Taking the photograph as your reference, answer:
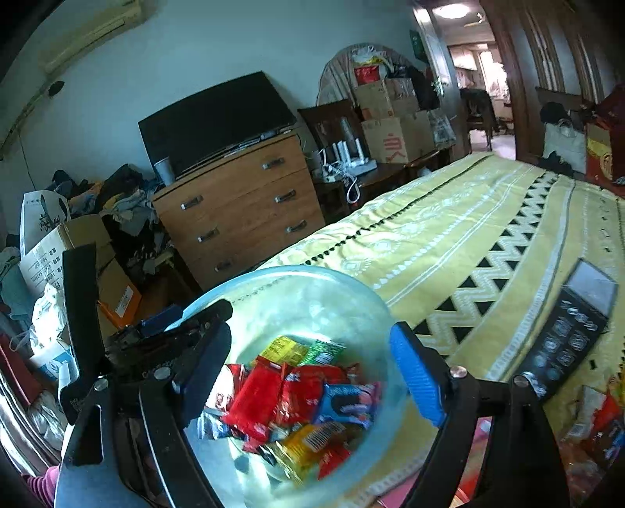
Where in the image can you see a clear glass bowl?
[312,274]

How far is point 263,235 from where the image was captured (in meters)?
1.17

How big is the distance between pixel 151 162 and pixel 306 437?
1320 millimetres

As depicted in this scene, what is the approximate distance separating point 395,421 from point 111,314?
0.91m

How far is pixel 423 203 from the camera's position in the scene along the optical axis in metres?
0.64

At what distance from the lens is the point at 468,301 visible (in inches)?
13.72

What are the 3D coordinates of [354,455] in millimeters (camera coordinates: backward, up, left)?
(-135, -149, -33)

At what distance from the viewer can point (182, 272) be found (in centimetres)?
108.5

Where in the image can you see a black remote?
(566, 332)

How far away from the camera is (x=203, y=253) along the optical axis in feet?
3.46

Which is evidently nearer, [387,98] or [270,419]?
[270,419]

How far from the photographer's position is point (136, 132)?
956 mm

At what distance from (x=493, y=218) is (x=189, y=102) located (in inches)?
59.61

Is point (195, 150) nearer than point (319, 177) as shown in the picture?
Yes

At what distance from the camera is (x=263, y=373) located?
0.29 meters

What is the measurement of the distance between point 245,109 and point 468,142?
2.71 m

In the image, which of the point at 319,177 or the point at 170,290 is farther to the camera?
the point at 319,177

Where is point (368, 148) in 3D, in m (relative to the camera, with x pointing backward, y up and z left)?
(-1.512, 0.777, -0.399)

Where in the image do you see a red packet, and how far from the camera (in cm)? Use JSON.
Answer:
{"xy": [254, 395], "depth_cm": 26.0}

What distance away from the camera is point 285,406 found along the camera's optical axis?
0.757 ft
